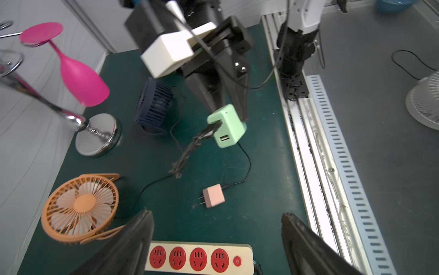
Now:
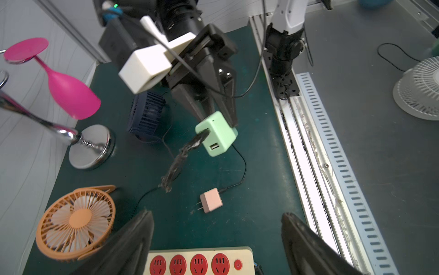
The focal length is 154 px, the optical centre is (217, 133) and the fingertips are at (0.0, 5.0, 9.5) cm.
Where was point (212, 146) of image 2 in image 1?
[222, 138]
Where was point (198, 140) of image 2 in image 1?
[211, 129]
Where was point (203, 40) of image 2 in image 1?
[223, 32]
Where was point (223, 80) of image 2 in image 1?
[238, 74]
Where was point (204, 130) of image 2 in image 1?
[216, 121]
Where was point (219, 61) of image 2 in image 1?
[236, 54]
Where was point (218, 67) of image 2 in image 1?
[235, 60]
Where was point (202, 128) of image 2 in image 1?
[215, 119]
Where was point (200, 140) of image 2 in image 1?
[213, 130]
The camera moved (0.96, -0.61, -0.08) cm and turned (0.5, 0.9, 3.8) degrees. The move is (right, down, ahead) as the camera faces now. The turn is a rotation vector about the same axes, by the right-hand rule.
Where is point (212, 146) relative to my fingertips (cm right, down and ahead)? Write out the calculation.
In image 1: (222, 138)
Lens distortion: small
Corrected for the turn = (222, 138) rotated by (-0.5, -0.9, -3.8) degrees = (220, 139)
Disparity in x = 220 - 212 = 8 px, too small to triangulate
Depth by eye ≈ 17.2 cm
Right of the camera = (x - centre x) · depth / focal length = (212 - 217) · 17.2 / 154 = -0.6 cm
Down from the camera = (y - centre y) · depth / focal length = (146 - 133) · 17.2 / 154 = 1.5 cm
Offset = (right, down, depth) - fingertips = (-0.6, 1.5, 17.2) - (0.0, 5.0, 9.5) = (-0.6, -3.5, 7.7) cm
Between the fingers? no
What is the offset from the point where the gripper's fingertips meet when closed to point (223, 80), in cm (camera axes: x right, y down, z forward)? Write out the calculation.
In image 1: (238, 74)
Lens distortion: small
Corrected for the turn = (238, 74) rotated by (-0.5, -0.9, -3.8) degrees = (232, 74)
Disparity in x = 232 - 223 = 9 px, too small to triangulate
Depth by eye ≈ 20.8 cm
Right of the camera ≈ 0.9 cm
Down from the camera ≈ -6.6 cm
Offset = (right, down, depth) - fingertips = (0.9, -6.6, 20.8) - (0.0, 5.0, 9.5) = (0.9, -11.6, 11.3) cm
Between the fingers? no
